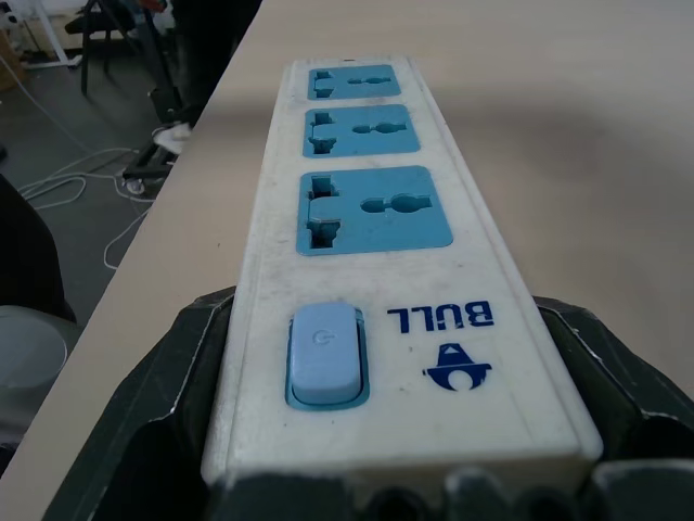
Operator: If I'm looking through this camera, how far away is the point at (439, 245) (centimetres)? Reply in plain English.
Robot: The camera is separated from the point at (439, 245) by 8.5 centimetres.
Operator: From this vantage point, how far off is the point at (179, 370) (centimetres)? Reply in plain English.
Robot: The camera is separated from the point at (179, 370) by 6.2 centimetres.
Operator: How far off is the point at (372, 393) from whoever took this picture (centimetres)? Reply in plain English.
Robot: The point at (372, 393) is at a depth of 6.3 centimetres.
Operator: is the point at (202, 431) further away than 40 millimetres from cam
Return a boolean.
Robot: True
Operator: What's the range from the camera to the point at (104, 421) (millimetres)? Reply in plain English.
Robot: In this image, the depth of the point at (104, 421) is roughly 57 millimetres.
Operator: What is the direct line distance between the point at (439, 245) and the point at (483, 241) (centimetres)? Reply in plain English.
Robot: The point at (439, 245) and the point at (483, 241) sit about 0.9 centimetres from each other.
